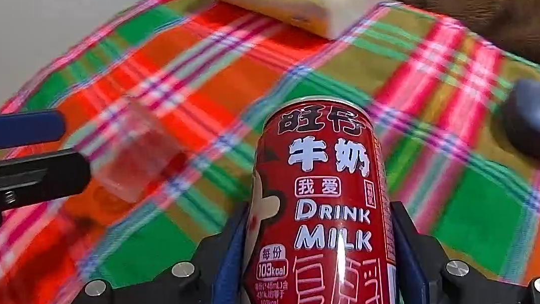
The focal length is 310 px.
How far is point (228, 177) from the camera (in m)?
0.159
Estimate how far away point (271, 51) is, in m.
0.226
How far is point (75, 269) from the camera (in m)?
0.118
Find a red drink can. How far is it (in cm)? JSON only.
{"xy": [318, 261], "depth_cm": 7.7}
